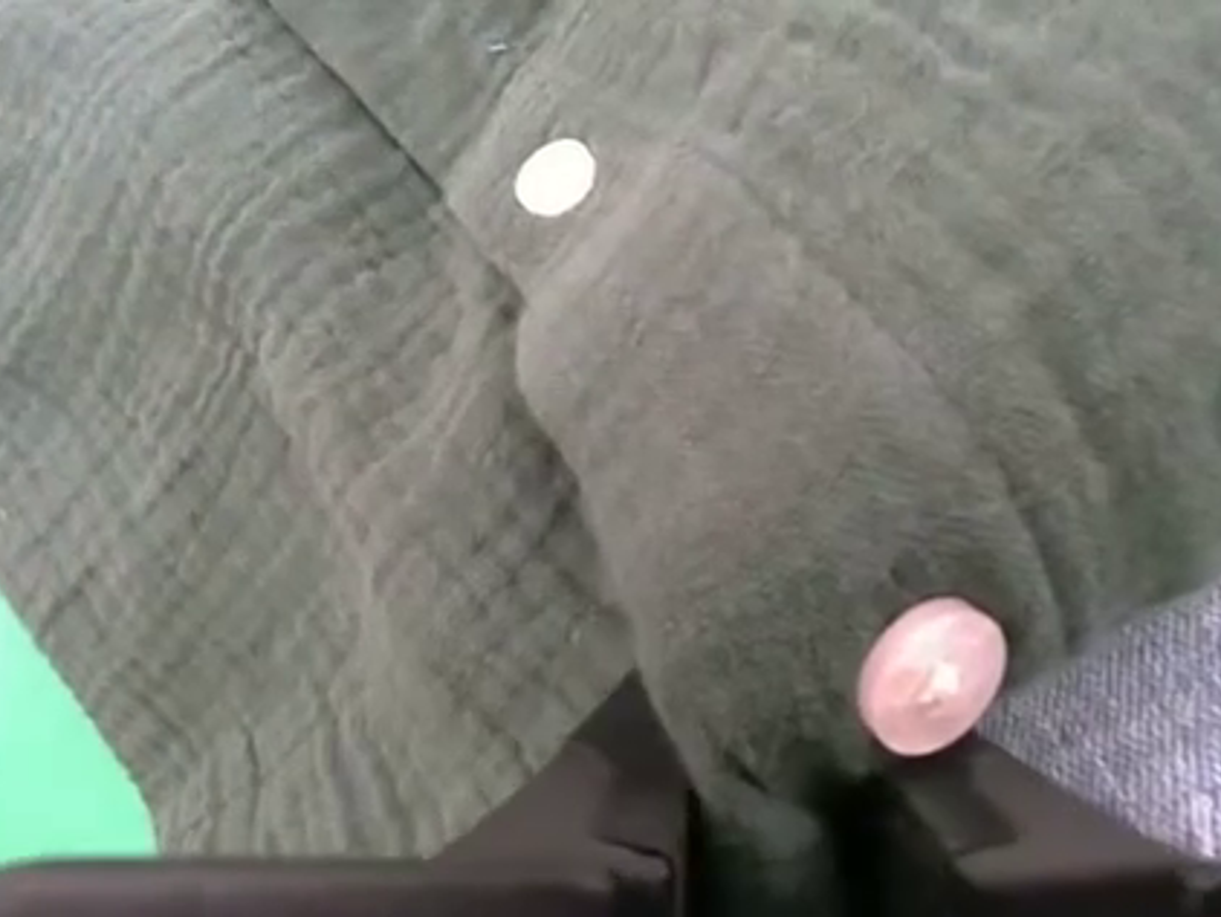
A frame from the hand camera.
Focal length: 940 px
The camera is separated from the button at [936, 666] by 7.2 centimetres.
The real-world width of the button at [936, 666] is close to 1.3 centimetres.
